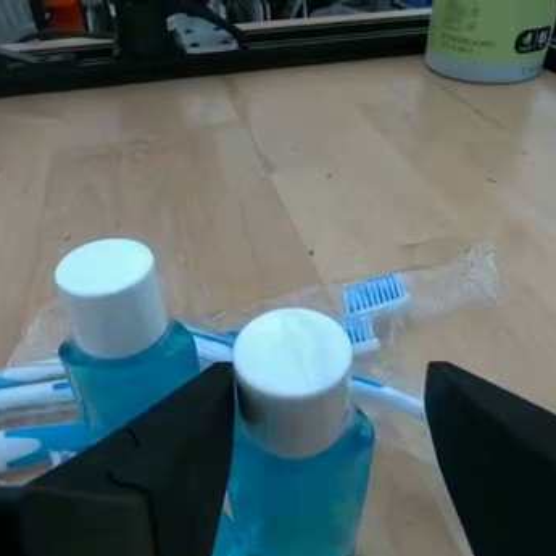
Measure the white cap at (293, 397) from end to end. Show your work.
Physical size ≈ 2.9 cm
Edge pixels: (293, 308), (293, 456)
Size in the image = 456 - 308 = 148 px
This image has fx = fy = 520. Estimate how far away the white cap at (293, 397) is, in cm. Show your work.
Depth = focal length * physical size / size in the image = 520 * 2.9 / 148 = 10.2 cm
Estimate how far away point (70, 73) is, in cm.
46.4
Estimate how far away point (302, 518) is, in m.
0.117
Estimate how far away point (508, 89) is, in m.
0.450
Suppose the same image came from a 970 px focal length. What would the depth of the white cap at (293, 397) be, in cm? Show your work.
Depth = focal length * physical size / size in the image = 970 * 2.9 / 148 = 19.0 cm
